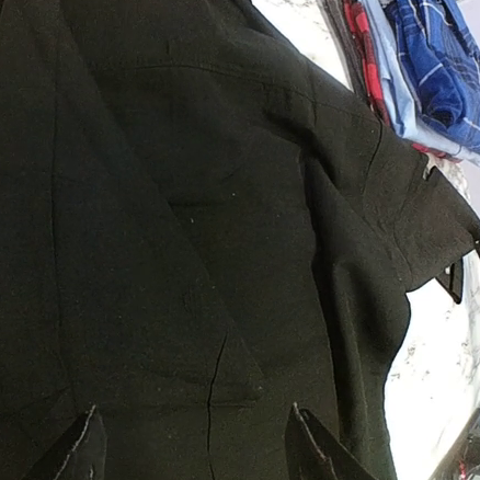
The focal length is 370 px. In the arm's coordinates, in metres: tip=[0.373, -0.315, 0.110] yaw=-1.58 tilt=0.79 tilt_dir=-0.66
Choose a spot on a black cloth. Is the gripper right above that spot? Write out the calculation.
Black cloth: at (164, 228)
Where the gripper would land: (101, 375)
Error right in the image ≈ 0.031 m
Error up in the image ≈ 0.074 m
Image right, in the arm's axes = (cos(yaw), sin(yaw)) = (cos(-1.58), sin(-1.58)) = (-0.009, -1.000)
Image up, in the arm's axes = (-sin(yaw), cos(yaw)) = (1.000, -0.009)
Move = error right * image right + error up * image up = 0.031 * (-0.009, -1.000) + 0.074 * (1.000, -0.009) = (0.074, -0.032) m
Goal = tip + move = (0.373, -0.315) + (0.074, -0.032) = (0.447, -0.347) m
Distance to move = sqrt(0.074^2 + (-0.032)^2) = 0.081 m
Lined up (within 0.02 m)? 0.081 >= 0.02, so no
